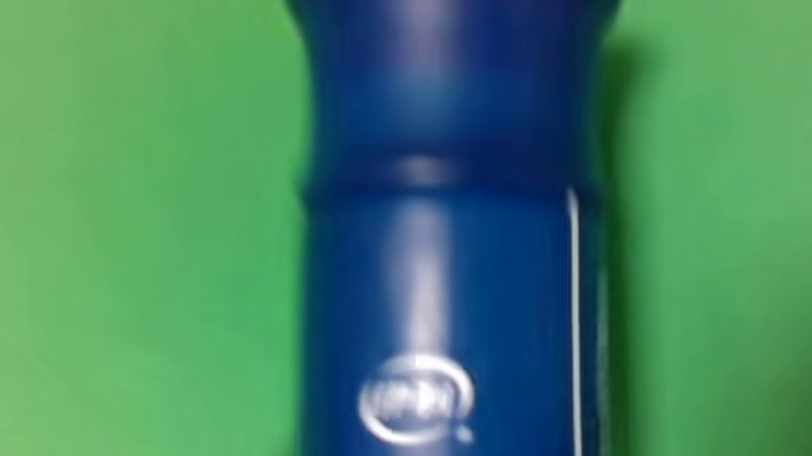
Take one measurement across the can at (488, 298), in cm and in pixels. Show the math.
Real size ≈ 4.4 cm
Edge pixels: (303, 298), (601, 298)
Size in pixels = 601 − 303 = 298 px
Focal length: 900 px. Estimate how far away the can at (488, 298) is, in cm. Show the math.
Depth = focal length × real size ÷ size in pixels = 900 × 4.4 ÷ 298 = 13.3 cm
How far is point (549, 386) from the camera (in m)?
0.124
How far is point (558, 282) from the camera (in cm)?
12.6
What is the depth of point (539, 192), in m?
0.127
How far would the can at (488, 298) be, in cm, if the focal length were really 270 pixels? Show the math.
Depth = focal length × real size ÷ size in pixels = 270 × 4.4 ÷ 298 = 4.0 cm
